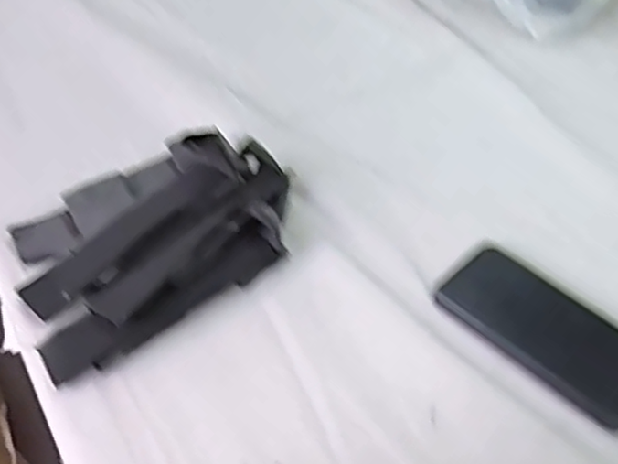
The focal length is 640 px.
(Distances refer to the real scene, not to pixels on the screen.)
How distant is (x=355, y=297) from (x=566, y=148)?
0.281m

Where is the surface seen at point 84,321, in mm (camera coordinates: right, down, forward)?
(-165, 66, 474)

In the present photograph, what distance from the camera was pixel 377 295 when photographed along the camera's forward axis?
504 millimetres

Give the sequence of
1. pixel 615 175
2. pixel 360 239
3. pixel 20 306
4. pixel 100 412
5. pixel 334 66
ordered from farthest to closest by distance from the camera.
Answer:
pixel 334 66 > pixel 615 175 > pixel 360 239 > pixel 20 306 > pixel 100 412

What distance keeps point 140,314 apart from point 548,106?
17.88 inches

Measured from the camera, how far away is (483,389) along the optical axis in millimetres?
453

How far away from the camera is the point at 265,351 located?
47.1 centimetres

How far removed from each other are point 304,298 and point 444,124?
25.3 cm

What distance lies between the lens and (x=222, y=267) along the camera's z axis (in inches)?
19.89

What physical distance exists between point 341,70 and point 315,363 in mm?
343

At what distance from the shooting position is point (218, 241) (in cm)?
50.9

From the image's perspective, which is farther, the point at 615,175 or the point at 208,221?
the point at 615,175

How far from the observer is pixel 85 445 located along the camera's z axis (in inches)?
16.72

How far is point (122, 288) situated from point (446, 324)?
0.247 m

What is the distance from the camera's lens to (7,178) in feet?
1.954

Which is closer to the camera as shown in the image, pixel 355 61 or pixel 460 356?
pixel 460 356

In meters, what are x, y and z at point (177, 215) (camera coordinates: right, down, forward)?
(-0.106, -0.013, 0.523)

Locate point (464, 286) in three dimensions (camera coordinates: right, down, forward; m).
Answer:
(0.123, 0.043, 0.508)

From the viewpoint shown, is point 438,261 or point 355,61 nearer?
point 438,261

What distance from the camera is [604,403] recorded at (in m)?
0.439

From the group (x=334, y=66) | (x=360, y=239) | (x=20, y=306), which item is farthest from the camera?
(x=334, y=66)

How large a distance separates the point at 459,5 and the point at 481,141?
9.72 inches

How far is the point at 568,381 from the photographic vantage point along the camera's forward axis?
454mm
